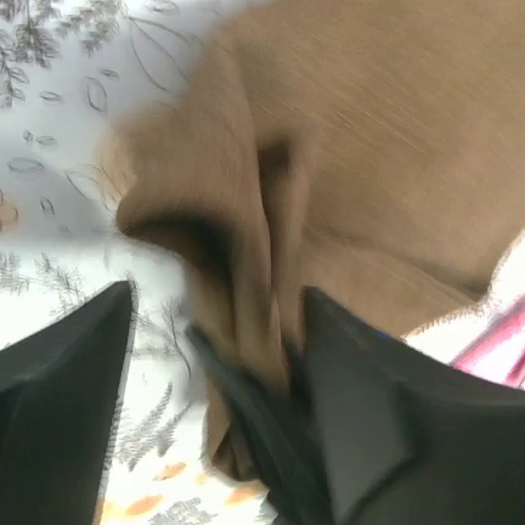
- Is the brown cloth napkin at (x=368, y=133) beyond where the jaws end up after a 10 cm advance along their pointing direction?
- No.
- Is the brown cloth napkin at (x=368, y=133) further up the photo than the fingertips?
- Yes.
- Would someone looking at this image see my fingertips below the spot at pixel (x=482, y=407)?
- No.
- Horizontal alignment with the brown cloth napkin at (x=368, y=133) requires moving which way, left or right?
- The answer is right.
